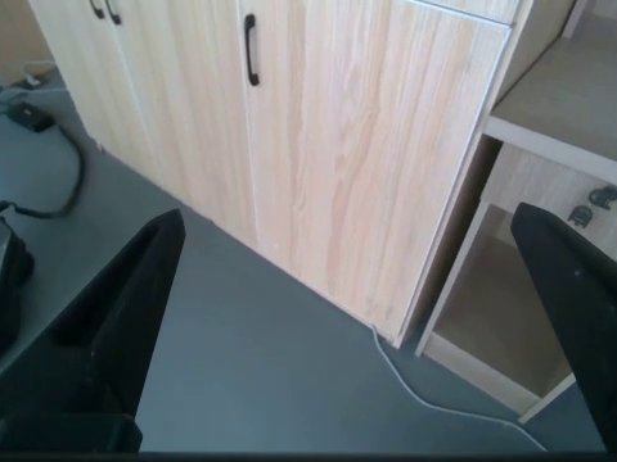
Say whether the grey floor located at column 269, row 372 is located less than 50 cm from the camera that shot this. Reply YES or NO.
NO.
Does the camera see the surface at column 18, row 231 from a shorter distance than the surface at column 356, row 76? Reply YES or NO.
NO.
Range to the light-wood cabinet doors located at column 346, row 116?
71.0 cm.
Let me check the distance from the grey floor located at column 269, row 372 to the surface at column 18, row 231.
85.1 cm.
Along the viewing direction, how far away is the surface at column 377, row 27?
59.1 cm.
